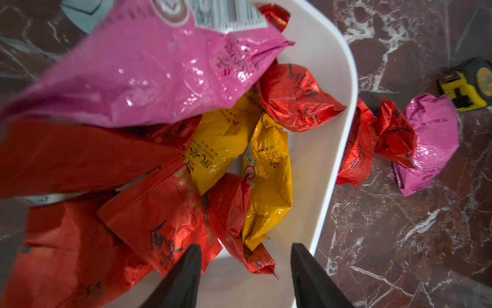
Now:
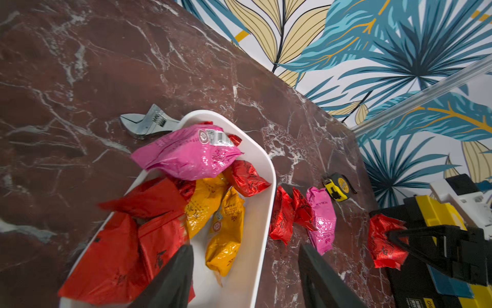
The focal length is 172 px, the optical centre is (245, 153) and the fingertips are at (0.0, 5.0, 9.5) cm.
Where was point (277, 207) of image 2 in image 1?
[349, 136]
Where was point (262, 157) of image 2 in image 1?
[333, 49]
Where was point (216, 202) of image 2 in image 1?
[241, 141]
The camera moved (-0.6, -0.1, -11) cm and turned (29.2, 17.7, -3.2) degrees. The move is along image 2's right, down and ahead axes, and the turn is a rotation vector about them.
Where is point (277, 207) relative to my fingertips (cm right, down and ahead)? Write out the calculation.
Match in image 1: (349, 136)
Lens distortion: small, but non-square pixels can throw off triangulation
Estimated depth ≈ 31.0 cm
Right of the camera ≈ 5.8 cm
Down from the camera ≈ 9.1 cm
Offset = (right, down, depth) - fingertips = (5.8, 9.1, 31.0) - (0.0, 5.0, 9.5) = (5.8, 4.1, 21.5) cm
Between the fingers? no
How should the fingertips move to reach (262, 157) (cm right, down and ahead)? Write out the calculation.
Match in image 1: (333, 49)
Lens distortion: small
With the camera's turn undone = (333, 49) rotated by (-29.2, -17.7, 3.2) degrees = (268, 154)
Shift in x = 268 - 262 = 6 px, too small to triangulate
Estimated depth ≈ 28.5 cm
Right of the camera = (x - centre x) × depth / focal length = (262 - 245) × 28.5 / 172 = 2.8 cm
Down from the camera = (y - centre y) × depth / focal length = (157 - 153) × 28.5 / 172 = 0.7 cm
Offset = (right, down, depth) - fingertips = (2.8, 0.7, 28.5) - (0.0, 5.0, 9.5) = (2.8, -4.3, 19.0) cm
Between the fingers? no
